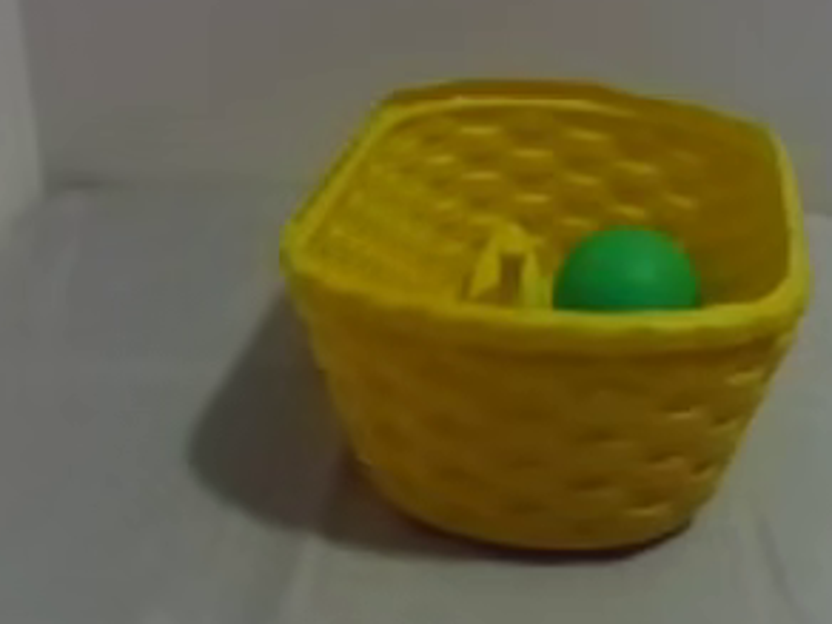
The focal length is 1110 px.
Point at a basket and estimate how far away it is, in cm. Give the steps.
Position in the image: (534, 431)
Endpoints: (300, 316), (799, 316)
Size in pixels = 799 - 300 = 499 px
Actual size ≈ 17.0 cm
Depth = focal length * actual size / size in pixels = 1110 * 17.0 / 499 = 37.8 cm
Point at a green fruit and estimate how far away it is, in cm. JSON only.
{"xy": [625, 274], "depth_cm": 47.9}
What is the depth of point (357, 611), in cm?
40.5
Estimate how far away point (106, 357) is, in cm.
54.7
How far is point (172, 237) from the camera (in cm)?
65.6
